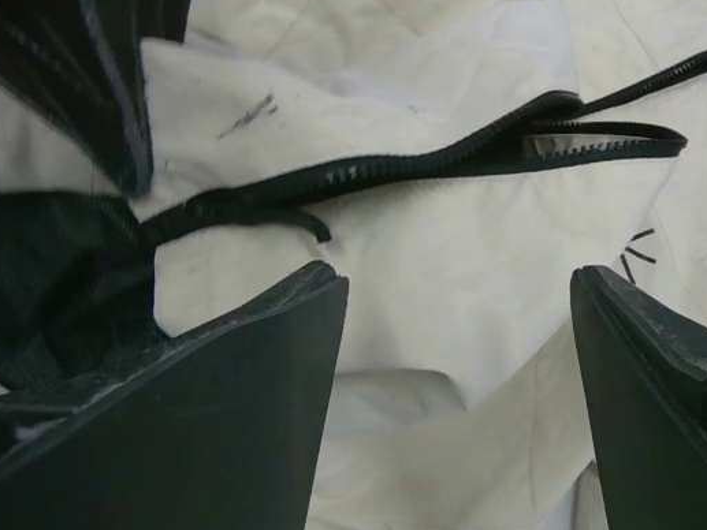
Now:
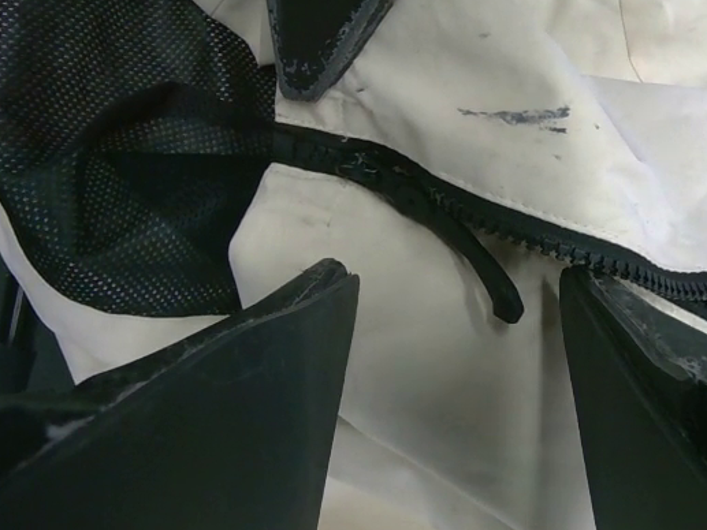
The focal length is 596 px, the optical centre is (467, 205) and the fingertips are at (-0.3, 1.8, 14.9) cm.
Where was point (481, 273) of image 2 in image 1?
[308, 227]
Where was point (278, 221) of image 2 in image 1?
[174, 283]
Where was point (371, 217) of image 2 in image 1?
[232, 240]
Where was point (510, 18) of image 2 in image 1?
[206, 61]
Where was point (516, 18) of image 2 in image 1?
[209, 59]
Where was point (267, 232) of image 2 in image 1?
[171, 294]
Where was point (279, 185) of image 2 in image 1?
[165, 259]
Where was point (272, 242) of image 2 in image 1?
[177, 298]
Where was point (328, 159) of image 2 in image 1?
[184, 222]
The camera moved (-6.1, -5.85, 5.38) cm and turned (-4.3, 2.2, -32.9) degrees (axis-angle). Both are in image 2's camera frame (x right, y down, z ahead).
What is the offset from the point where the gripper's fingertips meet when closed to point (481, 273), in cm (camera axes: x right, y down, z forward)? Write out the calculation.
Match in image 1: (308, 227)
Lens distortion: small
Without the rotation = (308, 227) rotated by (4.3, -2.2, 32.9) degrees = (310, 87)
Disparity in y = 87 - 273 = -186 px
Pixels from centre = 87 - 205 = -118 px
Depth = (focal length * move down - pixels from centre * move ahead) / disparity = (596 * (-5.85) - (-118) * 5.38) / (-186) = (-3486.6 - (-634.84)) / (-186) = -2851.76 / (-186) = 15.3 cm
Right of the camera = (x - centre x) * depth / focal length = (481 - 467) * 15.3 / 596 = 0.4 cm
Down from the camera = (y - centre y) * depth / focal length = (273 - 205) * 15.3 / 596 = 1.7 cm
Offset = (right, down, depth) - fingertips = (0.4, 1.7, 15.3) - (-0.3, 1.8, 14.9) = (0.7, -0.1, 0.4) cm
Between the fingers? yes
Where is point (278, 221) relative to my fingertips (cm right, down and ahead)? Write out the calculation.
Match in image 1: (174, 283)
Lens distortion: small
Without the rotation = (174, 283) rotated by (4.3, -2.2, 32.9) degrees = (162, 60)
Disparity in y = 60 - 221 = -161 px
Pixels from centre = 60 - 205 = -145 px
Depth = (focal length * move down - pixels from centre * move ahead) / disparity = (596 * (-5.85) - (-145) * 5.38) / (-161) = (-3486.6 - (-780.1)) / (-161) = -2706.5 / (-161) = 16.8 cm
Right of the camera = (x - centre x) * depth / focal length = (278 - 467) * 16.8 / 596 = -5.3 cm
Down from the camera = (y - centre y) * depth / focal length = (221 - 205) * 16.8 / 596 = 0.5 cm
Offset = (right, down, depth) - fingertips = (-5.3, 0.5, 16.8) - (-0.3, 1.8, 14.9) = (-5.0, -1.3, 1.9) cm
Between the fingers? no
